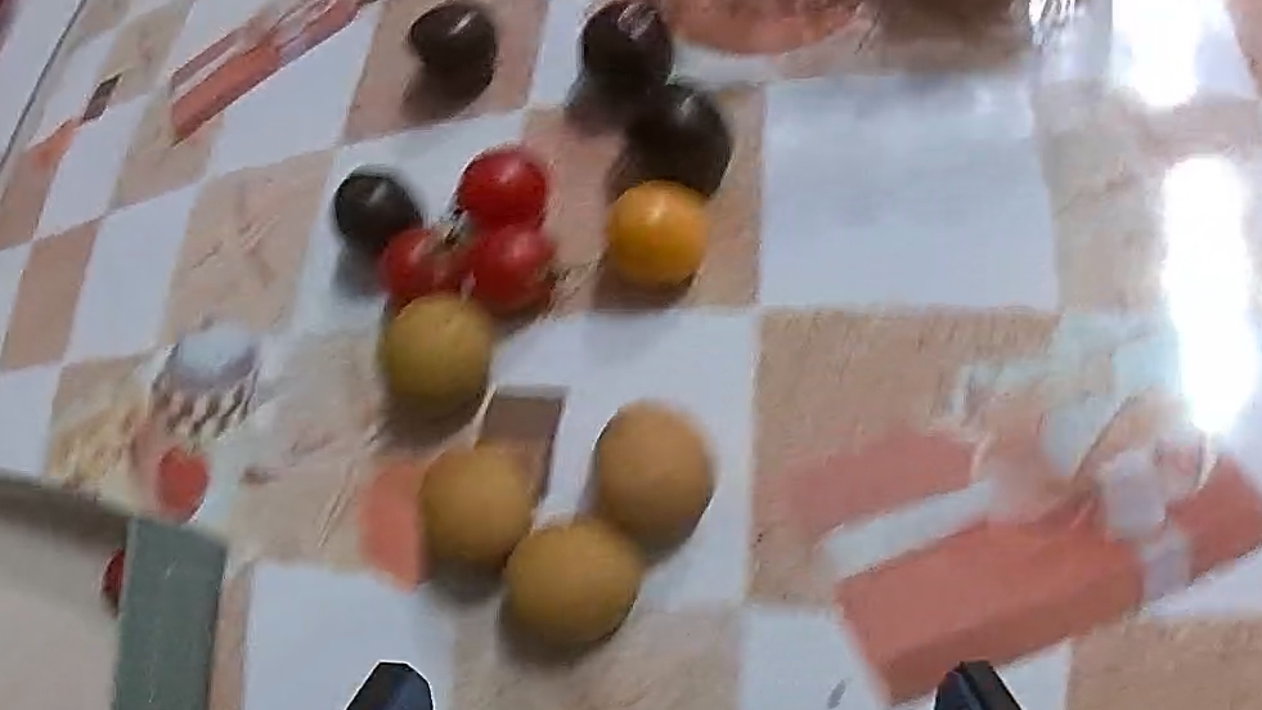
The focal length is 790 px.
the yellow-orange fruit physical width - 0.022 m.
